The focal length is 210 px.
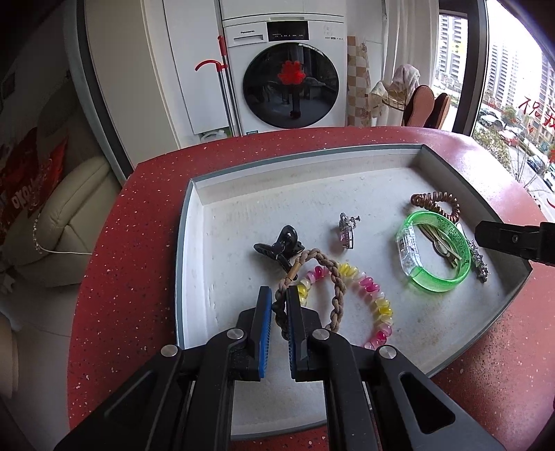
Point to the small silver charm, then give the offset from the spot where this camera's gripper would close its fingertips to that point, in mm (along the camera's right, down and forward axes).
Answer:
(347, 230), offset (52, -40, 30)

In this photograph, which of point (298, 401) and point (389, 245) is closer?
point (298, 401)

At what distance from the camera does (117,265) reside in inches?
7.17

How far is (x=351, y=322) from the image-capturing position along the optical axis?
0.127 m

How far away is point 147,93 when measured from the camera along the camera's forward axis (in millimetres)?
561

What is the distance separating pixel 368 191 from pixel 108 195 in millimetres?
1081

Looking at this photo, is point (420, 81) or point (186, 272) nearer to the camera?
point (186, 272)

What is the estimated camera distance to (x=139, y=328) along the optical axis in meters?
0.139

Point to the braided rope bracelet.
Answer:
[324, 277]

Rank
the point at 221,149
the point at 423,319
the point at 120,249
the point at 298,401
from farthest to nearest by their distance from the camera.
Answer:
the point at 221,149 > the point at 120,249 > the point at 423,319 > the point at 298,401

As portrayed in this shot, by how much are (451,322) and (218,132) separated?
123.0 centimetres

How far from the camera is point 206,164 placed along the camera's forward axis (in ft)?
0.929

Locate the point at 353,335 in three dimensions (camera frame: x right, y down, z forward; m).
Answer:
(0.047, 0.063, 0.121)

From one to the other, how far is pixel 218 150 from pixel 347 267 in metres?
0.267

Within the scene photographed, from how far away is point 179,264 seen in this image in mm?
134

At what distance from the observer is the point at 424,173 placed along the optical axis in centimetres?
22.8

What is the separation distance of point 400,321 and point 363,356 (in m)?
0.075

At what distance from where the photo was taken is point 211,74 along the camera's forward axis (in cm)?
78.9

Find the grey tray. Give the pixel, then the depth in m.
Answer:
(295, 161), 0.208 m

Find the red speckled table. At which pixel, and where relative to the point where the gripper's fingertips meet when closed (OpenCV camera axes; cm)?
[131,243], offset (-16.7, -2.8, 7.0)

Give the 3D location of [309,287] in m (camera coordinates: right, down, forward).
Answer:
(0.020, 0.034, 0.142)

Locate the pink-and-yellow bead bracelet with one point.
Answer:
(367,295)
